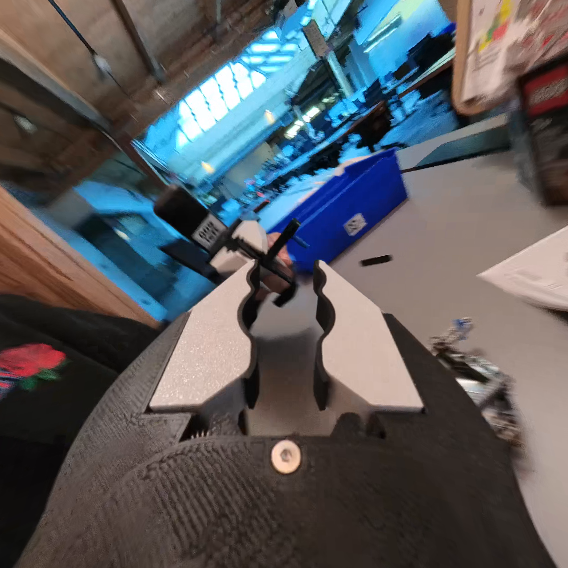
The scene depth at the point at x=429, y=356 is 7.6 centimetres.
The distance of the point at x=59, y=463 from the point at x=501, y=118 is about 90.6 centimetres.
The point at x=256, y=400 appears at a camera distance of 32.6 centimetres.
The point at x=10, y=181 is at a depth of 387.0 centimetres.
